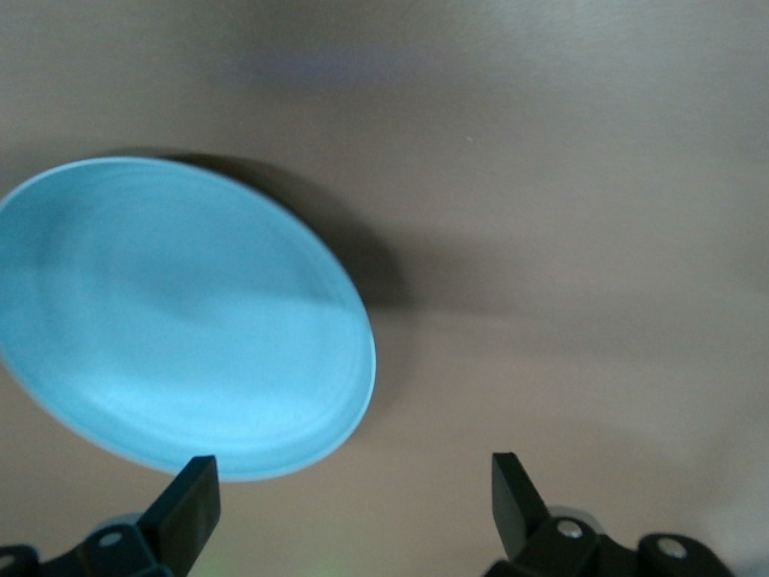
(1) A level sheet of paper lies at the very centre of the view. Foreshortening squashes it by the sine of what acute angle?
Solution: about 59 deg
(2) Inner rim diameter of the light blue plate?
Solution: about 19.3 cm
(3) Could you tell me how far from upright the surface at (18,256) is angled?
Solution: about 62 deg
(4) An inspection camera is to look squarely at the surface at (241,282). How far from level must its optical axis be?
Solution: about 88 deg
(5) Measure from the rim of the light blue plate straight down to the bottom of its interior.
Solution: about 1.6 cm
